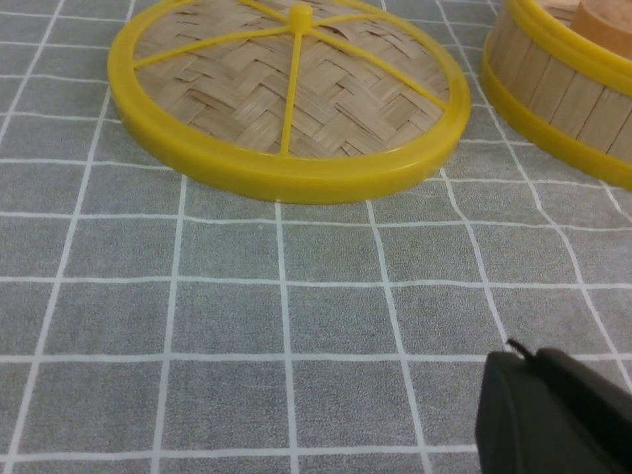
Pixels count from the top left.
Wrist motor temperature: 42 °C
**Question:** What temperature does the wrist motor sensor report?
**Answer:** 42 °C

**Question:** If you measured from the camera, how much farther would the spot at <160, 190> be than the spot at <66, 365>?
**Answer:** 7.5 centimetres.

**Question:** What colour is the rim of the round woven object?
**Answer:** Yellow

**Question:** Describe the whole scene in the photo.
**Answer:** A round woven lid with a yellow rim, spokes and a central knob lies on a grey surface marked with a grid of pale lines. At the top right is part of a round container with yellow bands and something brownish inside or on top of it. A dark shape, probably part of the gripper, shows in the bottom right corner.

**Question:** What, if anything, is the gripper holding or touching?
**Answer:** Nothing that can be seen

